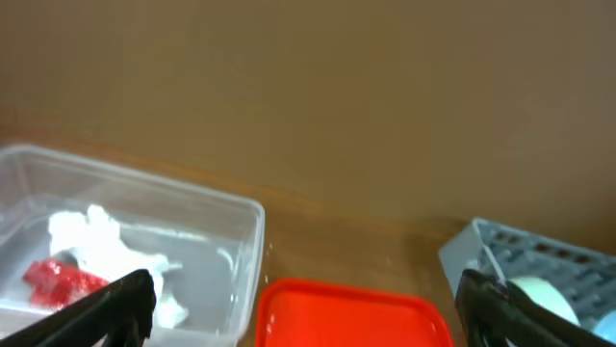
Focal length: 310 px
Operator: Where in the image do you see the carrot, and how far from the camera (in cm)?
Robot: I don't see any carrot in this image.
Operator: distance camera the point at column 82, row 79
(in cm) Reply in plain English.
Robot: The distance from the camera to the point at column 82, row 79 is 46.9 centimeters.
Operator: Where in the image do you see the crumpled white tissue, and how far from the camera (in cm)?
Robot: column 91, row 231, 40.3 centimeters
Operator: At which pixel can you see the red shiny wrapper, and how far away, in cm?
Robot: column 58, row 280, 34.3 centimeters
